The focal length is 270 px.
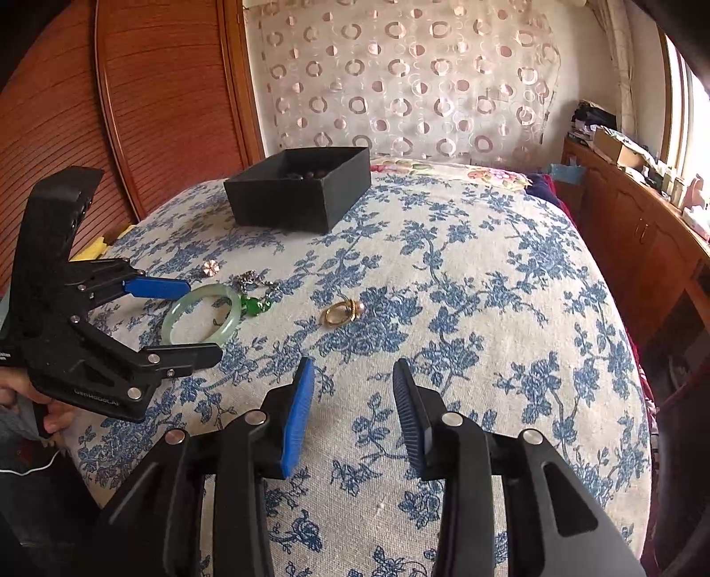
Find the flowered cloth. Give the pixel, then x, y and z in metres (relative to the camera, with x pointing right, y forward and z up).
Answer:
(488,289), at (0.103, 0.190, 0.008)

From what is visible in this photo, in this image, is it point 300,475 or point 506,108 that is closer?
point 300,475

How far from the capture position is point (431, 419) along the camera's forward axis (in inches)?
3.09

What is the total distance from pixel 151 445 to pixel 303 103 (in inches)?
93.06

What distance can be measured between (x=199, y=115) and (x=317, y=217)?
3.820ft

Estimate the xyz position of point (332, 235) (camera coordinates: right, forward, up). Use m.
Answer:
(-0.020, 0.258, 0.061)

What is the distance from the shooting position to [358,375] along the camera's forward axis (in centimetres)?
15.1

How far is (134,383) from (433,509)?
0.507 feet

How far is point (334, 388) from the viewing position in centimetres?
14.6

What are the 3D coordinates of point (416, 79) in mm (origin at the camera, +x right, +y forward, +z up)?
(452, 1441, 1569)

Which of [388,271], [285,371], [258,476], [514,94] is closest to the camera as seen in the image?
[258,476]

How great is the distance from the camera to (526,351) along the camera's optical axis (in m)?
0.148

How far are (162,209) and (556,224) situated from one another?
25.25 inches

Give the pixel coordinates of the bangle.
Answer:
(202, 315)

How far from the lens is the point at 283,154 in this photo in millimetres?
336

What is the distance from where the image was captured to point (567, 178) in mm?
1179

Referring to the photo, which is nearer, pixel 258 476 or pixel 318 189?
pixel 258 476

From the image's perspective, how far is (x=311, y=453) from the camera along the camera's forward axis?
11.9 cm

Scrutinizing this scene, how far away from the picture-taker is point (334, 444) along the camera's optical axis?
0.123m

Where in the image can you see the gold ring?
(344, 313)
